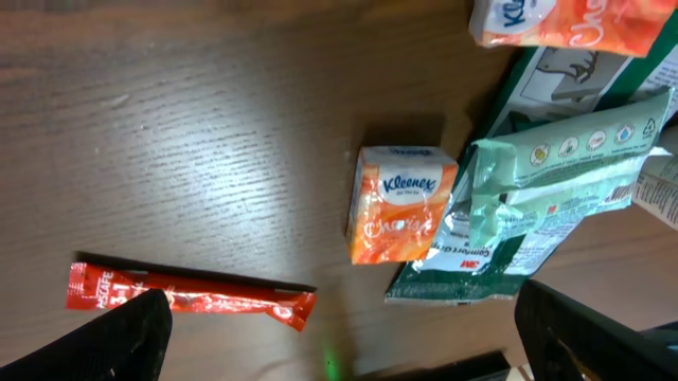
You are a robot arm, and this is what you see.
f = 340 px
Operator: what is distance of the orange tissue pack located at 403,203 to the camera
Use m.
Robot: Approximately 0.192 m.
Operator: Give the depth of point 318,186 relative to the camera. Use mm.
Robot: Approximately 208 mm.
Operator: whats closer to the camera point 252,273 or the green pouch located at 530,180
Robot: The green pouch located at 530,180.
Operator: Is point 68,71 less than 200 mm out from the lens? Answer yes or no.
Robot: Yes.
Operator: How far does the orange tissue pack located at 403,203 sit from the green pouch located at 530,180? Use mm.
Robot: Approximately 73 mm.
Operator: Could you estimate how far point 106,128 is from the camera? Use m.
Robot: Approximately 0.161 m.
